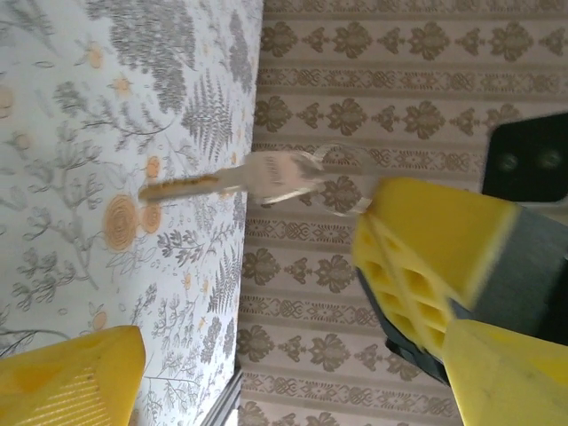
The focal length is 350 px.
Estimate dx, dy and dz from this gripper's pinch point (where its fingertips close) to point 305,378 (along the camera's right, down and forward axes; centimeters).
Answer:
(3.2, 26.2, 52.5)

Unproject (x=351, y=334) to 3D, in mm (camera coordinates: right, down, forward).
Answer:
(113, 214, 611)

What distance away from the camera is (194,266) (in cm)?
37.5

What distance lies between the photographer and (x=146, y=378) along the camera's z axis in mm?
289

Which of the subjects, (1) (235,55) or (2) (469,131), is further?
(2) (469,131)

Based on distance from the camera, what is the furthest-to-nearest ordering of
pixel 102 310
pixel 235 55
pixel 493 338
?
1. pixel 235 55
2. pixel 102 310
3. pixel 493 338

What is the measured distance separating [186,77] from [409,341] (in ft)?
0.97

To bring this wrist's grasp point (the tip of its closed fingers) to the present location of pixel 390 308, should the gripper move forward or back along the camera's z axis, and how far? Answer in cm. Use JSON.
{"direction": "forward", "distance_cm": 3.3}

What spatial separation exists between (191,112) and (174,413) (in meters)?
0.30

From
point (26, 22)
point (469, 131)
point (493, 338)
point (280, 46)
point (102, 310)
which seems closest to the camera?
point (493, 338)

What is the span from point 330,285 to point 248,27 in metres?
0.44

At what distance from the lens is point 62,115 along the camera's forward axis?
17.9 cm

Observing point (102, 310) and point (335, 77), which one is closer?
point (102, 310)

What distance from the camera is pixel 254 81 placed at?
569mm

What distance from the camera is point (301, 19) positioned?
64.0 centimetres

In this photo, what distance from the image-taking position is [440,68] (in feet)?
1.99

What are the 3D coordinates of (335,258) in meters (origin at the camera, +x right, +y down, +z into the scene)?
(0.087, 0.080, 0.617)

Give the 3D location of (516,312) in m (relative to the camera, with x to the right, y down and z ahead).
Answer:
(0.065, 0.028, 0.096)

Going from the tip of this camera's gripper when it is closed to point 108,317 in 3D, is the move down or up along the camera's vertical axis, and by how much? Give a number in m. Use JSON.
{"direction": "down", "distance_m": 0.036}

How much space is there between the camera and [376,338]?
1.985 ft

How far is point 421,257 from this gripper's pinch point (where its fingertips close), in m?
0.04

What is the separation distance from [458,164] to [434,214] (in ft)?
1.86

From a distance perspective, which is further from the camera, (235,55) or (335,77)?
(335,77)

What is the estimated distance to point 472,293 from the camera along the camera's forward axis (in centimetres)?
9.0

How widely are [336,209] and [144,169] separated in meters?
0.41

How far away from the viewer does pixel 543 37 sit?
1.918 feet

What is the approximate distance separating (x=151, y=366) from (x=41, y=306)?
0.477 feet
